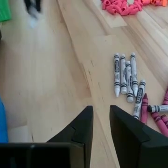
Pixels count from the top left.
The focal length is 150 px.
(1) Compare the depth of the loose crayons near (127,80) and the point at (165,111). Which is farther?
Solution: the loose crayons near (127,80)
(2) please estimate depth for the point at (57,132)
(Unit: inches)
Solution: around 7.4 inches
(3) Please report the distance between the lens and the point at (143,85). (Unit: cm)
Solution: around 22.5 centimeters
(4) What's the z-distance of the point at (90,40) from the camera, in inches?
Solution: around 12.0 inches
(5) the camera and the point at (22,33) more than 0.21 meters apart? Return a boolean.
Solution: true
